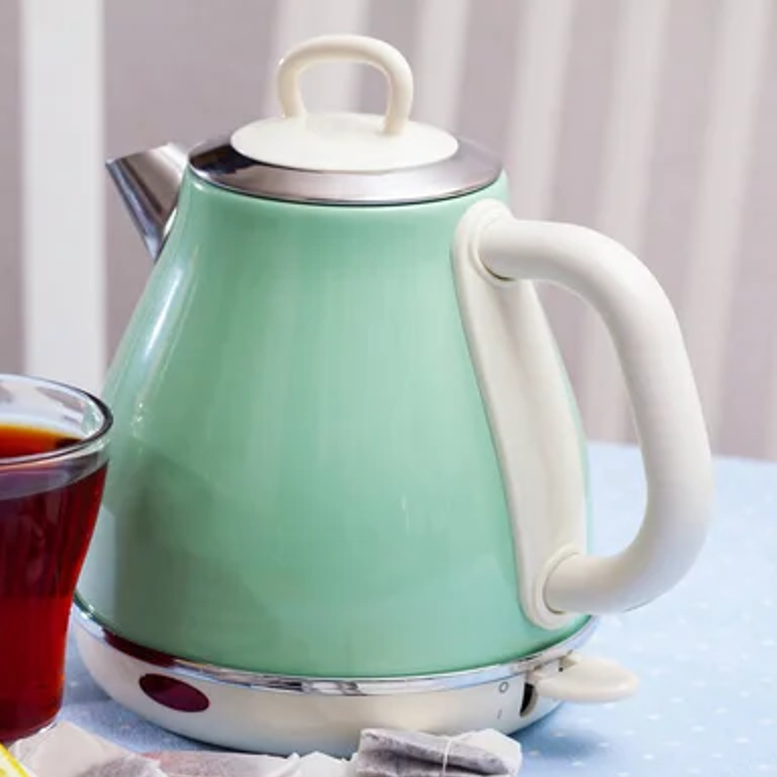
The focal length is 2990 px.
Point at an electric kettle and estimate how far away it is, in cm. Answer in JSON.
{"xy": [365, 438], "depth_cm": 90.1}
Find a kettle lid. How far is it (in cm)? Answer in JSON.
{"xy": [344, 140], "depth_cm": 92.5}
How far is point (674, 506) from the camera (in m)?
0.883
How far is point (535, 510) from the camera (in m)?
0.917
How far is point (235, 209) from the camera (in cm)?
91.6
